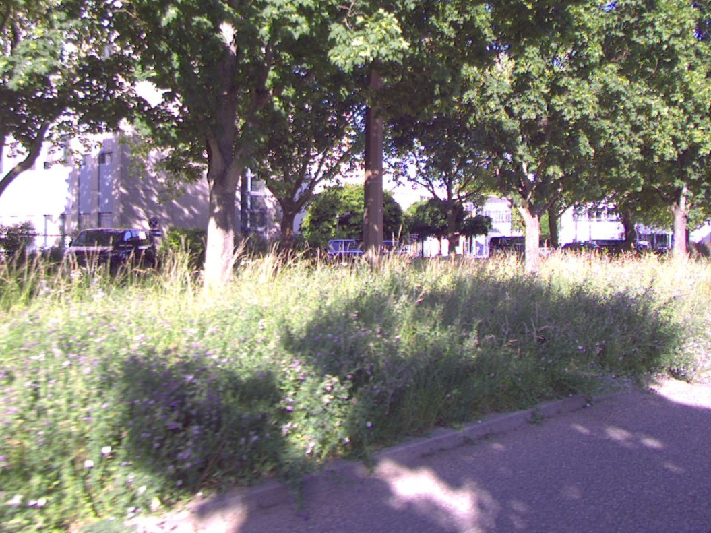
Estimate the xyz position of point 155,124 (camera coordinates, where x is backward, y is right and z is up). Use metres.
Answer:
(-12.18, -3.76, 2.57)

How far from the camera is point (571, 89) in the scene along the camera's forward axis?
720 inches

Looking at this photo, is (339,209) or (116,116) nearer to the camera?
(116,116)

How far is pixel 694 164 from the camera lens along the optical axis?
28.0 meters

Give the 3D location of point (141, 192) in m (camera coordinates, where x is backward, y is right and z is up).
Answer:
(-34.98, -11.51, 3.83)

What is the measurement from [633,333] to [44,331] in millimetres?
5873

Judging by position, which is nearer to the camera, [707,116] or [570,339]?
[570,339]

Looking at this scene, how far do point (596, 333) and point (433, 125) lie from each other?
13816 mm

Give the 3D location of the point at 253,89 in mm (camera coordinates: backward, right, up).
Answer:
(-12288, -1929, 3192)

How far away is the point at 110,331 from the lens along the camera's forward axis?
5.54 metres

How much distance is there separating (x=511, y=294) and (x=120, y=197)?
29207 millimetres

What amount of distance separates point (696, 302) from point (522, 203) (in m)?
12.9

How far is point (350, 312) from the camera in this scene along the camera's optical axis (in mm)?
5801

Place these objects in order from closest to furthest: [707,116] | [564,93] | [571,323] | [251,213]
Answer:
[571,323]
[564,93]
[707,116]
[251,213]

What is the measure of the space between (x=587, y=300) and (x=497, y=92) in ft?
38.6

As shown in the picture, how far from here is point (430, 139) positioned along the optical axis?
61.4ft

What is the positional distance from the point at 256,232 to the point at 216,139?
2505 centimetres

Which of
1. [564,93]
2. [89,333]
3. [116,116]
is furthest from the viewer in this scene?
[564,93]

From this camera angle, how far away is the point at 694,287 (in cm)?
986

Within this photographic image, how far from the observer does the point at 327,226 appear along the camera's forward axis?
45602 mm

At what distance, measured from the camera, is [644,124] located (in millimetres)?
22820

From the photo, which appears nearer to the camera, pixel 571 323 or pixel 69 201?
pixel 571 323

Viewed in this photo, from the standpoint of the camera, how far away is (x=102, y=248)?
21.2 m
